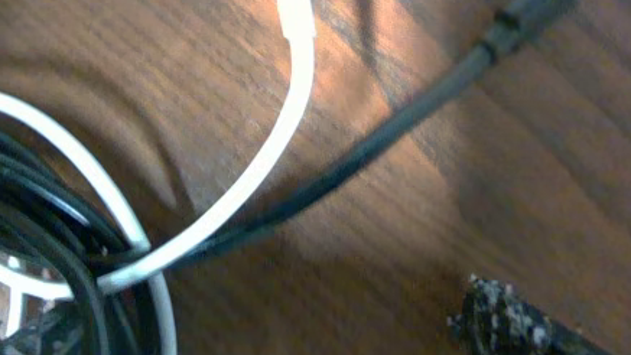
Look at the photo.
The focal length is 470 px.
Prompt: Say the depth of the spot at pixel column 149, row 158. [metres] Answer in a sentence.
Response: Seen from the camera, the spot at pixel column 149, row 158 lies at a depth of 0.102 metres.

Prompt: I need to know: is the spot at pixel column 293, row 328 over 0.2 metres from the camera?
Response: Nope

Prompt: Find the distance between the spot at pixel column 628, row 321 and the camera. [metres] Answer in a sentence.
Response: Measured from the camera, the spot at pixel column 628, row 321 is 0.104 metres away.

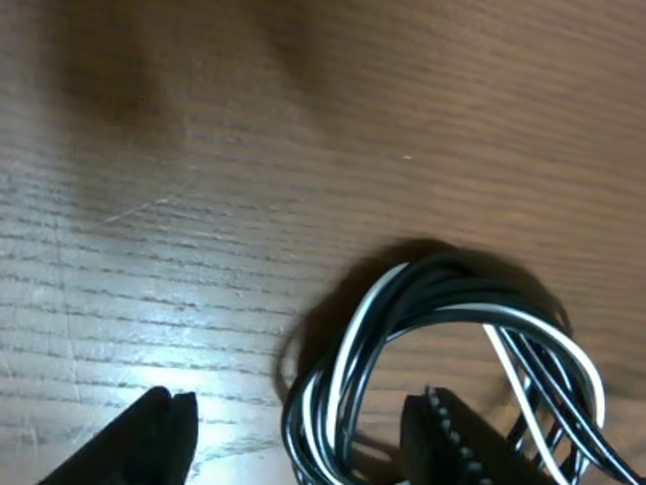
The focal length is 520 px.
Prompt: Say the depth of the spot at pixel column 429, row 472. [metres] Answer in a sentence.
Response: Seen from the camera, the spot at pixel column 429, row 472 lies at a depth of 0.089 metres.

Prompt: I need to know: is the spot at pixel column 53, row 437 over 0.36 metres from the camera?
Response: Nope

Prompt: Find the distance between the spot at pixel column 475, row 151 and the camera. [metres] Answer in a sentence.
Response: Measured from the camera, the spot at pixel column 475, row 151 is 0.172 metres away.

